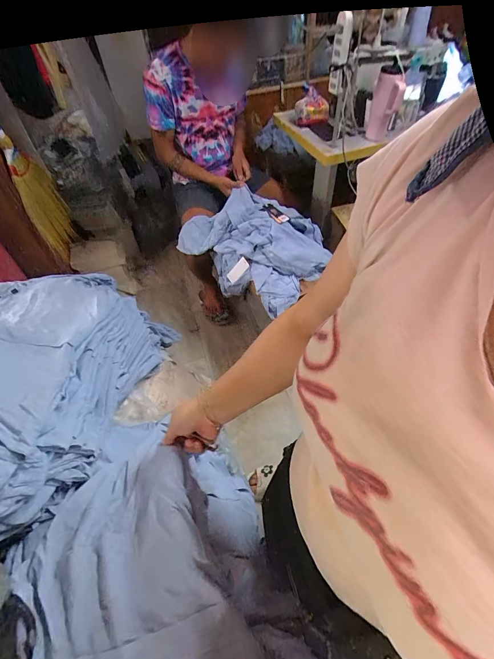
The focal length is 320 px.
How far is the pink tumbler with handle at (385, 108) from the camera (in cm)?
117.2
